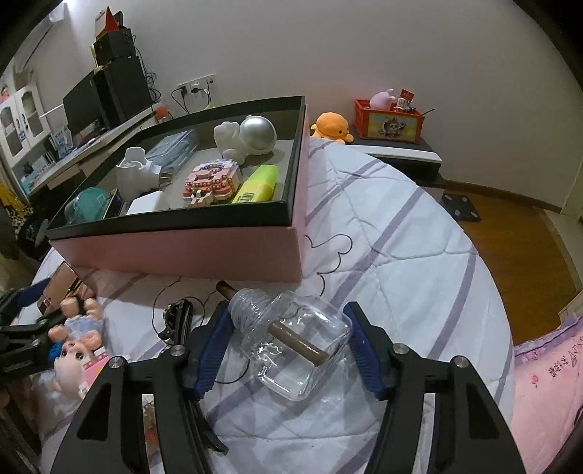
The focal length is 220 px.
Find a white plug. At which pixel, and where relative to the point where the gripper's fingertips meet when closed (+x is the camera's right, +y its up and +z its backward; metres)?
[137, 175], offset (-0.164, 0.117, -0.066)

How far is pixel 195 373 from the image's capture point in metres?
0.064

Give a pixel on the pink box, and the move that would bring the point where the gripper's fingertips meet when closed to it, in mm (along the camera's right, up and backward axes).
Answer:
(182,252), offset (-62, 35, 6)

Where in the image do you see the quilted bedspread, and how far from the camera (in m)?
(401, 255), 0.135 m

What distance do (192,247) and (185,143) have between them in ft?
0.713

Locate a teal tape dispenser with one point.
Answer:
(87,204)

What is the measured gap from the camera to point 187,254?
0.406 ft

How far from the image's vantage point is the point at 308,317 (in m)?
0.104

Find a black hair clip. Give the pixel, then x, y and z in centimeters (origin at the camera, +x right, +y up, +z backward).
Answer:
(177, 317), at (-6.3, -3.9, -11.5)

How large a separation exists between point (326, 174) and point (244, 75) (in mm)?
1109

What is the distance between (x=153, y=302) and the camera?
135mm

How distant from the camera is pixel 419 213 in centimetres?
15.7

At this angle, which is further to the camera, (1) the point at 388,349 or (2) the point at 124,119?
(2) the point at 124,119

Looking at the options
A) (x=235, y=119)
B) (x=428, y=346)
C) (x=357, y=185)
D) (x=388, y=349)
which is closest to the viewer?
(x=388, y=349)

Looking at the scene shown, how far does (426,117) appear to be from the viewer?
3.065 feet

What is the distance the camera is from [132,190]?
0.206m

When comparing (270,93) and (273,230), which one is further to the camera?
(270,93)

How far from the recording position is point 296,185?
118 mm

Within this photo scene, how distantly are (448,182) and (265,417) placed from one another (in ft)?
5.523

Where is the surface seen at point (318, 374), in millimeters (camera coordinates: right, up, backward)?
(14, -57, -91)

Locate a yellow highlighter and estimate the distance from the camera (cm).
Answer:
(259, 184), 17.1 cm

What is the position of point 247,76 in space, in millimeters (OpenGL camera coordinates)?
(-205, 896, -898)

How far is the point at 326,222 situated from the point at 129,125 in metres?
1.158
